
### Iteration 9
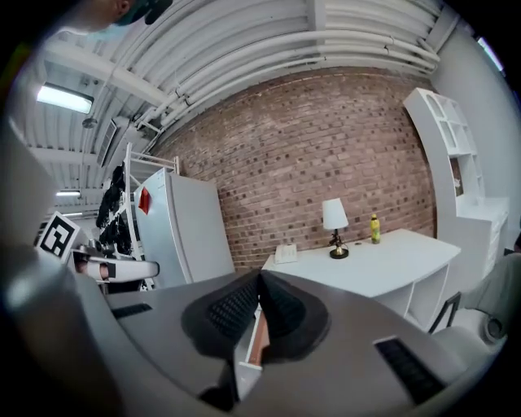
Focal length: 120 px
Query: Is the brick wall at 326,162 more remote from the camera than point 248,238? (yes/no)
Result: no
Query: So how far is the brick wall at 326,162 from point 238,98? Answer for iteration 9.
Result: 117.1 centimeters
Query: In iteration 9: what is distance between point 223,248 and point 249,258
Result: 27.1 centimeters

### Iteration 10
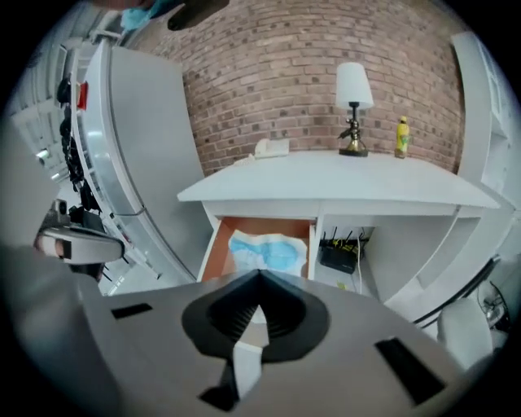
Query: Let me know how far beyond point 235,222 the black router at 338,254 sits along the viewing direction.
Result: 43.5 centimeters
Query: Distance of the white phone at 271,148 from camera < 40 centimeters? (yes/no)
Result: no
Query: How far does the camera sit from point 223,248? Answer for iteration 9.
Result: 101.8 centimeters
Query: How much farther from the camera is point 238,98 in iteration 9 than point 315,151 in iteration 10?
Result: 47.9 centimeters
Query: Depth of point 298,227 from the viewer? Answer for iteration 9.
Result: 98.5 centimeters
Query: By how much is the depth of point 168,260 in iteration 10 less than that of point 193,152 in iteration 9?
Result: 71.5 centimeters
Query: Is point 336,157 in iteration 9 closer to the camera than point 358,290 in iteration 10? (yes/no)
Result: no
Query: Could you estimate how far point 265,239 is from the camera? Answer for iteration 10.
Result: 12.9 centimeters
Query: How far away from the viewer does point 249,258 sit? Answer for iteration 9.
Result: 111.9 centimeters
